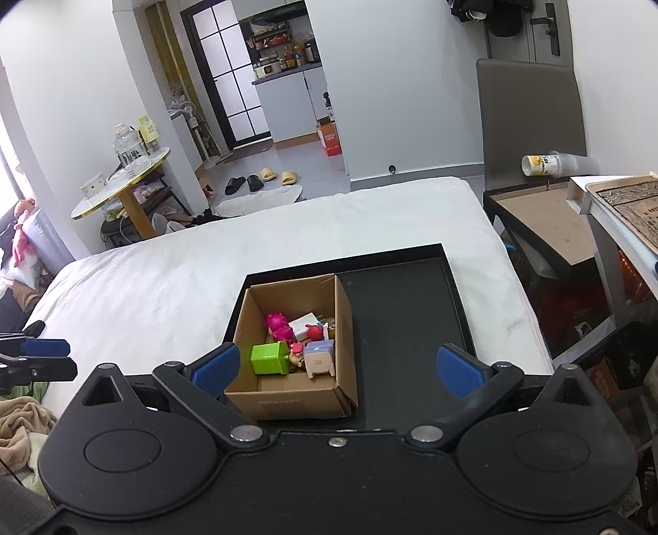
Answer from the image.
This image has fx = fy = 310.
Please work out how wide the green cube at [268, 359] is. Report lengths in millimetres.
About 59mm
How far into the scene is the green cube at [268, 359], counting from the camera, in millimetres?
About 445mm
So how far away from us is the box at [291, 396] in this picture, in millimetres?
About 353mm
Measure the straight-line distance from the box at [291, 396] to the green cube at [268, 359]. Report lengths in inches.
About 4.1in
